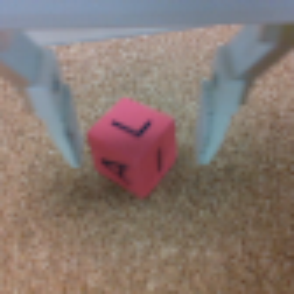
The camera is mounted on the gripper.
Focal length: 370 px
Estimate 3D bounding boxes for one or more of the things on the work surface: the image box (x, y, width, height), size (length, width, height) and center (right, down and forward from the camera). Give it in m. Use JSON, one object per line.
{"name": "red letter cube", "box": [88, 98, 90, 102], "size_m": [0.034, 0.033, 0.039], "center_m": [-0.007, 0.001, 0.200]}

